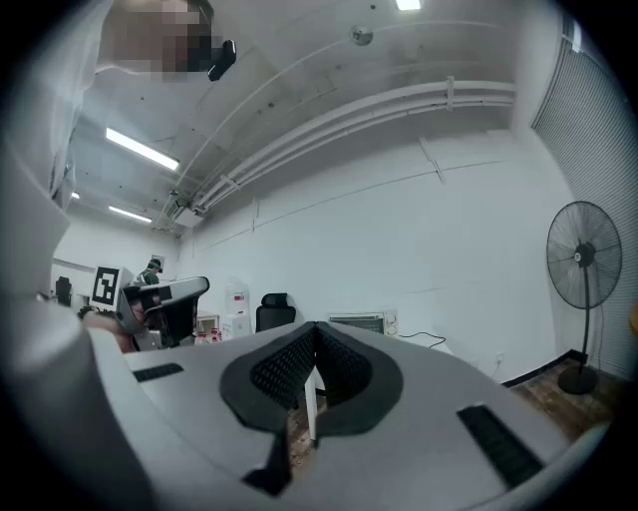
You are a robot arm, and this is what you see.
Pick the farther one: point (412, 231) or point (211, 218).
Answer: Point (211, 218)
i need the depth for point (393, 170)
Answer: 141 centimetres
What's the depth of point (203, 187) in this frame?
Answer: 253 centimetres
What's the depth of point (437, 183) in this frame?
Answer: 116 centimetres
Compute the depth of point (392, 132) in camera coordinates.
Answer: 150 centimetres
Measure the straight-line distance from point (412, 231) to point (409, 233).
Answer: 3 centimetres
